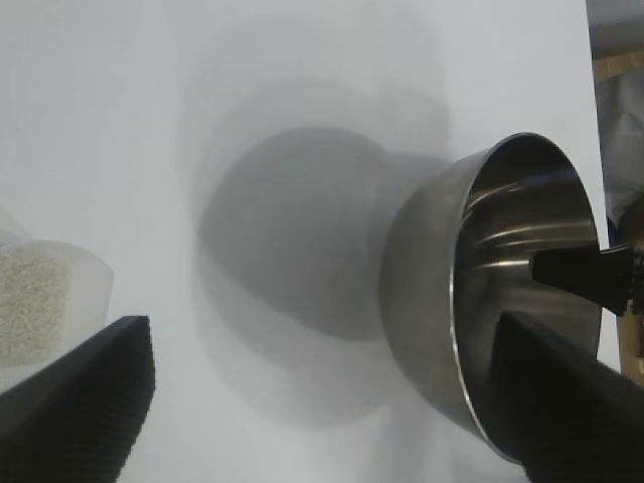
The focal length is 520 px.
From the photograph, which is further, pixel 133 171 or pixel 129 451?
pixel 133 171

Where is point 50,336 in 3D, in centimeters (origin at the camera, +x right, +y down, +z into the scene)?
(-15.8, 5.8, 29.8)

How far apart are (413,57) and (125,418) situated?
0.428 metres

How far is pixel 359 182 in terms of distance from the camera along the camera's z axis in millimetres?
423

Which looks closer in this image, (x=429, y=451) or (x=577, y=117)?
(x=429, y=451)

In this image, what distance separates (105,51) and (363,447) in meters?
0.347

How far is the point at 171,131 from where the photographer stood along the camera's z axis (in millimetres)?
353

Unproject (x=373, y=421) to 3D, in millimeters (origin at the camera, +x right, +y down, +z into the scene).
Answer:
(37, 154, 432)

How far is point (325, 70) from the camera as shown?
423 mm

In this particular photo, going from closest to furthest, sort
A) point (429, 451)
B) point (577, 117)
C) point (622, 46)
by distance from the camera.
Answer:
point (429, 451) < point (577, 117) < point (622, 46)

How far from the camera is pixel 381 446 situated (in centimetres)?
43.5

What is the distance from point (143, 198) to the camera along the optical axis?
336 millimetres

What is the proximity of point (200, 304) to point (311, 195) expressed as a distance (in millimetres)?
116

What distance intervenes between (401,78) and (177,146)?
8.45 inches

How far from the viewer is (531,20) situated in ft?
1.764

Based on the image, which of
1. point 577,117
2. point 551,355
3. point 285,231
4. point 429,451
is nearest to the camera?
point 551,355

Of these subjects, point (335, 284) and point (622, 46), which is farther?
point (622, 46)

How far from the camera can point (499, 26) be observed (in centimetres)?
51.6

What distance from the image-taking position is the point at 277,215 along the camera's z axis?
38.0 centimetres

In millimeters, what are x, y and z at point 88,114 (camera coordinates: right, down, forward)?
(-148, -74, 321)

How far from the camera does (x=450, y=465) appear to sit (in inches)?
19.00

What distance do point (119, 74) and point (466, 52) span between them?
0.320 metres

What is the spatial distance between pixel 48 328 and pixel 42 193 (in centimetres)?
7.8
